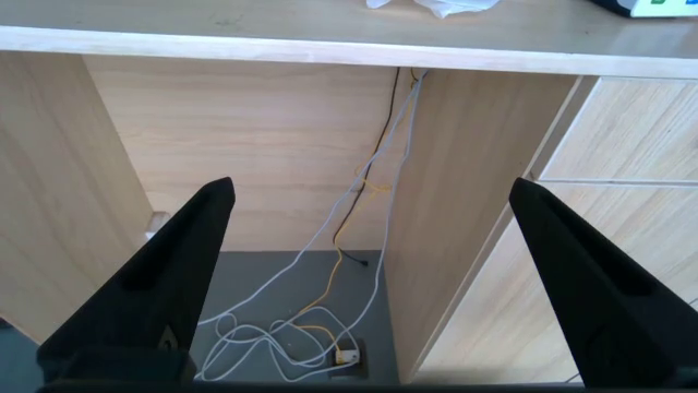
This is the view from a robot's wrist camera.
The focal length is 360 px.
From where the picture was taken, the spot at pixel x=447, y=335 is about 27 inches away.
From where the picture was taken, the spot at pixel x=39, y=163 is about 26 inches away.
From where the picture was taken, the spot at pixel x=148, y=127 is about 35 inches away.
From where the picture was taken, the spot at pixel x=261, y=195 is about 42 inches away.
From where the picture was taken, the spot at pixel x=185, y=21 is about 11 inches away.
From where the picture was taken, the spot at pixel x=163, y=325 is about 3 inches away.
